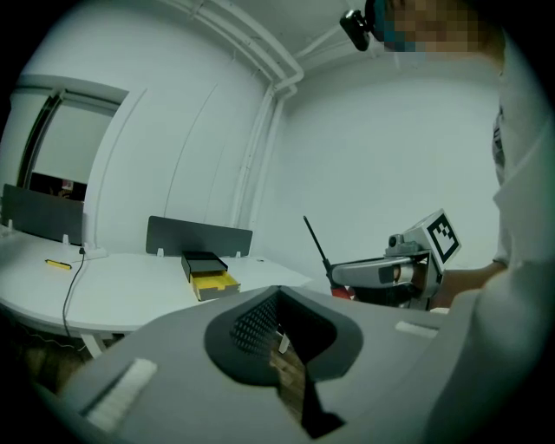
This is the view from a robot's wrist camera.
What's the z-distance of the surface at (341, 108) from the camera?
It's 106.1cm away.

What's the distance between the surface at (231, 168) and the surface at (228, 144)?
They're about 22.3cm apart.

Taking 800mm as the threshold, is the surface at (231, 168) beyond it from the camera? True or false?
True.

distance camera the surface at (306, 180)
Roughly 118.3cm from the viewpoint.

